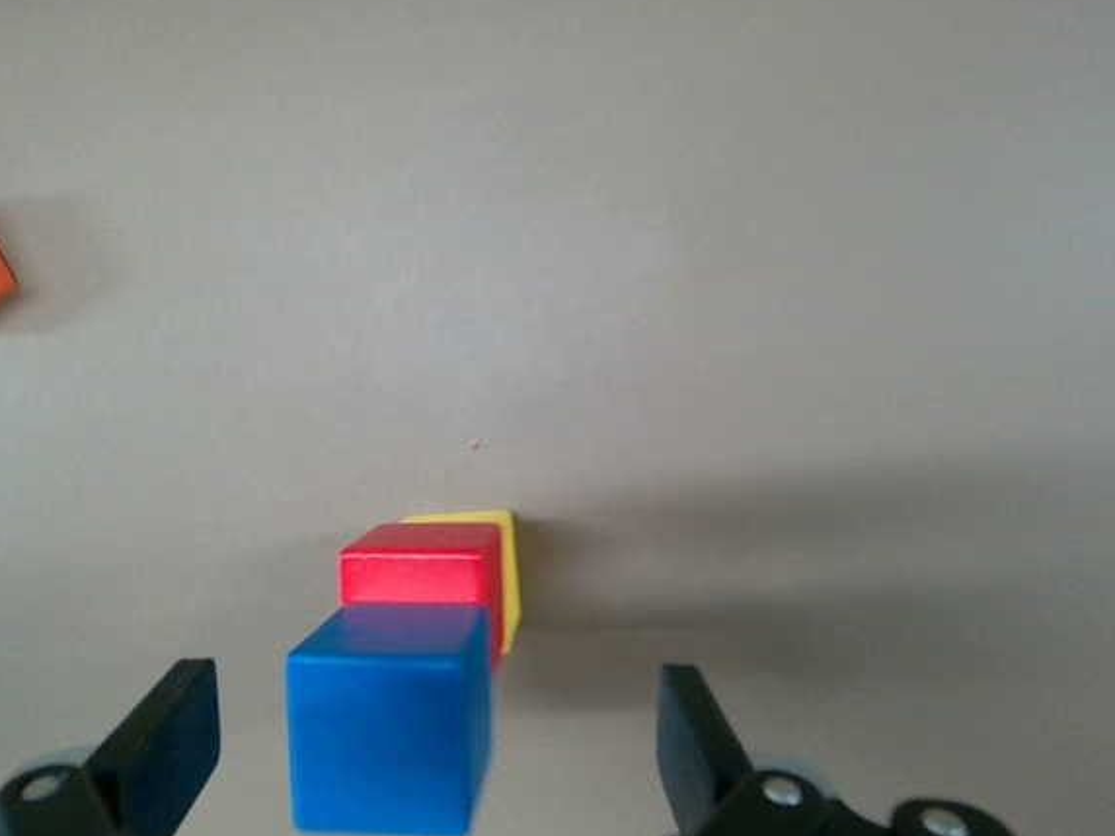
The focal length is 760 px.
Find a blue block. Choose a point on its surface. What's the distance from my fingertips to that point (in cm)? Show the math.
Where the fingertips would meet: pixel (446, 684), depth ≈ 16.4 cm
Blue block: pixel (388, 684), depth ≈ 19.8 cm
Ahead = object depth - fingertip depth = 19.8 - 16.4 = 3.4 cm
Right of the fingertips ≈ -1.7 cm
Down from the fingertips ≈ 1.3 cm
Straight-line distance = sqrt(ahead^2 + right^2 + down^2) = sqrt(3.4^2 + (-1.7)^2 + 1.3^2) = 4.0 cm
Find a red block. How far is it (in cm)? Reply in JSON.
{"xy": [441, 564], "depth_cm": 24.1}
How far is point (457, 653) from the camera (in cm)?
20.1
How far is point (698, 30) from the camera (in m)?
0.319
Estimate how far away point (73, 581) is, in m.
0.372
